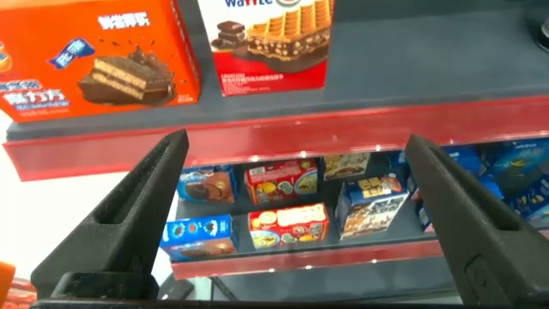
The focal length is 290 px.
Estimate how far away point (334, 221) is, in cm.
59.8
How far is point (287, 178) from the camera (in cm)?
57.5
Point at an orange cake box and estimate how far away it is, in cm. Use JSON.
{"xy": [93, 59], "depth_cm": 21.3}
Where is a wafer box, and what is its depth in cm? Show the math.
Pixel: (270, 39)
Edge pixels: (210, 48), (328, 48)
Size in the image = 328 − 210 = 118 px
True size ≈ 9.3 cm
Distance = focal length × true size / size in the image = 290 × 9.3 / 118 = 22.9 cm
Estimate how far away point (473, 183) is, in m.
0.092
